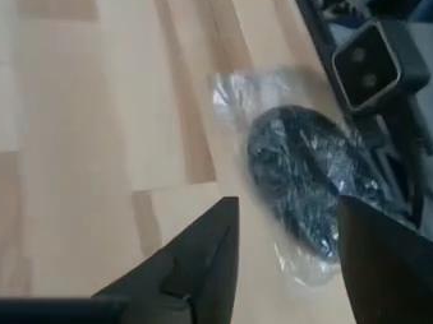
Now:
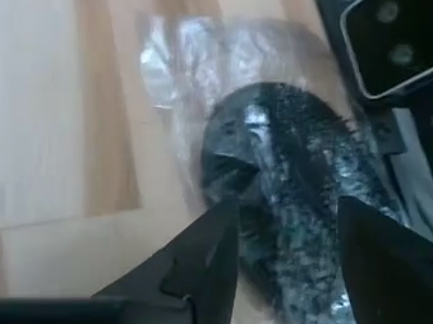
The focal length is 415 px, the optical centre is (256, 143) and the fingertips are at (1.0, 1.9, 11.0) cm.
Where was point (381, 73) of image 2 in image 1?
[358, 93]
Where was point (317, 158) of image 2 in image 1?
[320, 149]
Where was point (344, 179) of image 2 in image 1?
[339, 161]
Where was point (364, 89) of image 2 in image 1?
[350, 105]
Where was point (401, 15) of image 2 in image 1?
[366, 57]
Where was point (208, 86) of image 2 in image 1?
[249, 110]
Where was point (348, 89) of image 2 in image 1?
[340, 106]
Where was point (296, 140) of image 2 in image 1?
[305, 139]
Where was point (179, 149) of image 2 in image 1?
[235, 147]
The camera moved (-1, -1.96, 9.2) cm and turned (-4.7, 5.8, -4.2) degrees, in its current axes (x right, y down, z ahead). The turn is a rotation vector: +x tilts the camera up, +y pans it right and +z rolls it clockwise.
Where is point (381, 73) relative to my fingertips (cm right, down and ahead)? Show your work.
Same point in image 1: (358, 93)
Lens distortion: small
With the camera's turn undone = (358, 93) rotated by (4.7, -5.8, 4.2) degrees = (320, 65)
Parallax in x = 320 - 381 = -61 px
Pixels from centre = 320 - 256 = 64 px
Depth = (focal length · move right - pixels from centre · move ahead) / parallax = (415 · (-1) - 64 · 9.2) / (-61) = (-415 - 588.8) / (-61) = -1003.8 / (-61) = 16.5 cm
Right of the camera = (x - centre x) · depth / focal length = (381 - 256) · 16.5 / 415 = 5.0 cm
Down from the camera = (y - centre y) · depth / focal length = (73 - 143) · 16.5 / 415 = -2.8 cm
Offset = (right, down, depth) - fingertips = (5.0, -2.8, 16.5) - (1.0, 1.9, 11.0) = (4.0, -4.7, 5.5) cm
Is that point where the fingertips would close? no
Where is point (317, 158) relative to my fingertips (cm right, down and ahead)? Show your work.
Same point in image 1: (320, 149)
Lens distortion: small
With the camera's turn undone = (320, 149) rotated by (4.7, -5.8, 4.2) degrees = (278, 118)
Parallax in y = 118 - 158 = -40 px
Pixels from centre = 118 - 143 = -25 px
Depth = (focal length · move down - pixels from centre · move ahead) / parallax = (415 · (-1.96) - (-25) · 9.2) / (-40) = (-813.4 - (-230)) / (-40) = -583.4 / (-40) = 14.6 cm
Right of the camera = (x - centre x) · depth / focal length = (317 - 256) · 14.6 / 415 = 2.1 cm
Down from the camera = (y - centre y) · depth / focal length = (158 - 143) · 14.6 / 415 = 0.5 cm
Offset = (right, down, depth) - fingertips = (2.1, 0.5, 14.6) - (1.0, 1.9, 11.0) = (1.1, -1.4, 3.6) cm
Is that point where the fingertips would close? no
